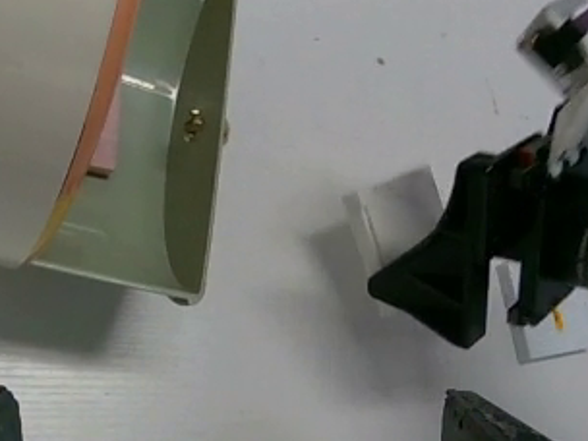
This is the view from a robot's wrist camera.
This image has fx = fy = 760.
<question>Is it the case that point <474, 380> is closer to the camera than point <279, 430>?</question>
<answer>No</answer>
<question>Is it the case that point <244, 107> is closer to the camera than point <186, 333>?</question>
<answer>No</answer>
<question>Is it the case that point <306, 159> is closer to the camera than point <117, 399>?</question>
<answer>No</answer>
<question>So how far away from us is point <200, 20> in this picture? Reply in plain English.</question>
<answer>Along the camera's viewing axis, point <200, 20> is 44.4 centimeters out.</answer>
